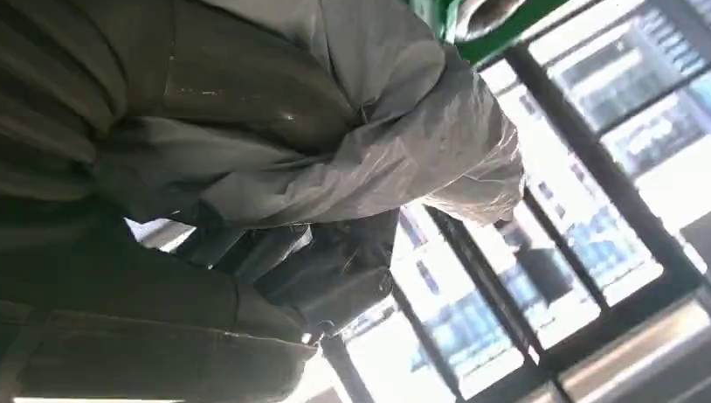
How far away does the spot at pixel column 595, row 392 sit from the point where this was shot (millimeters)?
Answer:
2273 millimeters
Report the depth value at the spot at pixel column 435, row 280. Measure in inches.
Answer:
102.8 inches
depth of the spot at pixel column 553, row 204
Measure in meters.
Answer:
2.589 meters
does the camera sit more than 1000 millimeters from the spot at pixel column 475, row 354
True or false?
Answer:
true
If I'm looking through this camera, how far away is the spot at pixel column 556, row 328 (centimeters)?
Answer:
240.9 centimeters
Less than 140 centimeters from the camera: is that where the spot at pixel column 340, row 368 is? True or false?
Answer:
false
